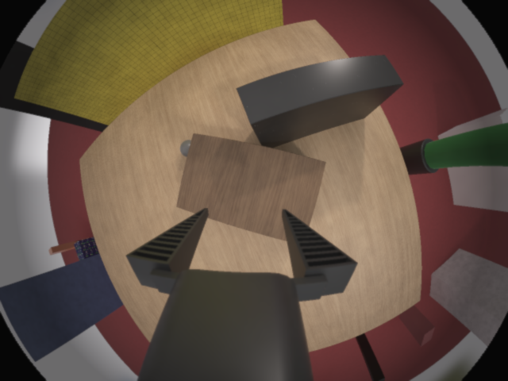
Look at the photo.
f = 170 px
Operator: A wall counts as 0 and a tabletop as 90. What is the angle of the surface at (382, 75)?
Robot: 90°.
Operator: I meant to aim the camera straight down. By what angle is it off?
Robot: 9°.
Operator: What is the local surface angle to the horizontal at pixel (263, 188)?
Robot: 0°.
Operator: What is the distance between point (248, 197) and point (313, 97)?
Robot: 0.18 m.
